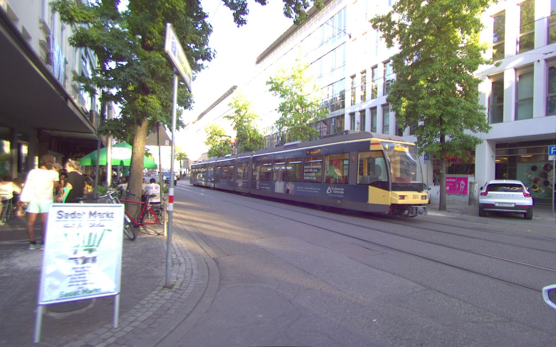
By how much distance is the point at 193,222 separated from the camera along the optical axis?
9141 millimetres

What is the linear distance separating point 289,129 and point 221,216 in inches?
692

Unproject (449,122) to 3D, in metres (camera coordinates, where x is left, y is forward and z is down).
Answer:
(-8.50, 14.31, -2.57)

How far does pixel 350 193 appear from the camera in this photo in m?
11.3

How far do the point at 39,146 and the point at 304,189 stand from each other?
14597mm

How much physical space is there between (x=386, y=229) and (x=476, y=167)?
40.7ft

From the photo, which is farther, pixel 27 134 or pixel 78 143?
pixel 78 143

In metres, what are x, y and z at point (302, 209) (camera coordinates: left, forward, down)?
(-1.02, 12.94, 1.47)

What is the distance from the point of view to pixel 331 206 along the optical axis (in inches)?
513

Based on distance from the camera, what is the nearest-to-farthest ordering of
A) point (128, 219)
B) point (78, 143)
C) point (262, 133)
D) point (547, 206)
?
1. point (128, 219)
2. point (547, 206)
3. point (78, 143)
4. point (262, 133)

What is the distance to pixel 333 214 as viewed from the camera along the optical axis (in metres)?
11.4

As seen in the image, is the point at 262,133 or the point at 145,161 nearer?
the point at 145,161

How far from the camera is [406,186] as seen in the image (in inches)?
394

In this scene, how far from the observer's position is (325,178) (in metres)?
12.8

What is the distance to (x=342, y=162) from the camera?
15.5 metres

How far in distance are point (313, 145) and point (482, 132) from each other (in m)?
10.9

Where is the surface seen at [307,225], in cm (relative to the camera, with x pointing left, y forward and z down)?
(-87, 894, 150)

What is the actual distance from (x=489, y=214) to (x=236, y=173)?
16928 mm

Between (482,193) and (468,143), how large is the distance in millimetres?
2884

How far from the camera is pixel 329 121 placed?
3067 cm

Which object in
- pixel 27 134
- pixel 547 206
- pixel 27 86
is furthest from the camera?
pixel 547 206

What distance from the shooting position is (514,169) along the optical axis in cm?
1854

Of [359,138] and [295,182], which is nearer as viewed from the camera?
[359,138]
